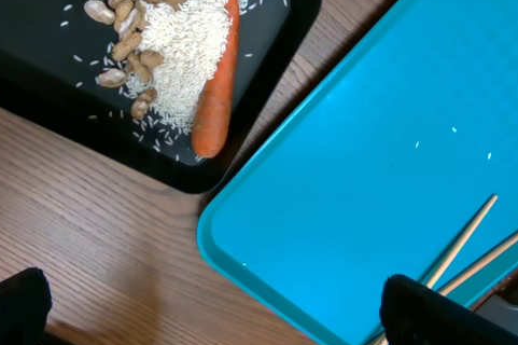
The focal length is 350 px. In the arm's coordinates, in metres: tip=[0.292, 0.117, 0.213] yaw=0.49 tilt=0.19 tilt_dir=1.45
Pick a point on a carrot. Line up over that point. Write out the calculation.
Carrot: pixel (213, 109)
Spot straight below the gripper: (188, 131)
Error right in the picture ≈ 0.019 m
Error up in the picture ≈ 0.019 m
Picture right, in the arm's axes = (cos(yaw), sin(yaw)) = (cos(0.49), sin(0.49)) = (0.882, 0.471)
Picture up, in the arm's axes = (-sin(yaw), cos(yaw)) = (-0.471, 0.882)
Move = error right · picture right + error up · picture up = 0.019 · (0.882, 0.471) + 0.019 · (-0.471, 0.882) = (0.008, 0.026) m
Target = tip + move = (0.292, 0.117) + (0.008, 0.026) = (0.300, 0.143) m
Distance to move = √(0.008² + 0.026²) = 0.027 m
Already lined up (within 0.02 m)? 0.027 ≥ 0.02, so no
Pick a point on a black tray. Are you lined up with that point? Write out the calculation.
Black tray: pixel (13, 65)
Spot straight below the gripper: (188, 131)
Error right in the picture ≈ -0.136 m
Error up in the picture ≈ 0.051 m
Picture right, in the arm's axes = (cos(yaw), sin(yaw)) = (cos(0.49), sin(0.49)) = (0.882, 0.471)
Picture up, in the arm's axes = (-sin(yaw), cos(yaw)) = (-0.471, 0.882)
Move = error right · picture right + error up · picture up = -0.136 · (0.882, 0.471) + 0.051 · (-0.471, 0.882) = (-0.144, -0.019) m
Target = tip + move = (0.292, 0.117) + (-0.144, -0.019) = (0.148, 0.098) m
Distance to move = √((-0.144)² + (-0.019)²) = 0.145 m
Lined up (within 0.02 m)? 0.145 ≥ 0.02, so no
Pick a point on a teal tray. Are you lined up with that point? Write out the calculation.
Teal tray: pixel (422, 132)
Spot straight below the gripper: (188, 131)
Error right in the picture ≈ 0.216 m
Error up in the picture ≈ -0.004 m
Picture right, in the arm's axes = (cos(yaw), sin(yaw)) = (cos(0.49), sin(0.49)) = (0.882, 0.471)
Picture up, in the arm's axes = (-sin(yaw), cos(yaw)) = (-0.471, 0.882)
Move = error right · picture right + error up · picture up = 0.216 · (0.882, 0.471) + (-0.004) · (-0.471, 0.882) = (0.192, 0.098) m
Target = tip + move = (0.292, 0.117) + (0.192, 0.098) = (0.484, 0.215) m
Distance to move = √(0.192² + 0.098²) = 0.216 m
Lined up (within 0.02 m)? 0.216 ≥ 0.02, so no
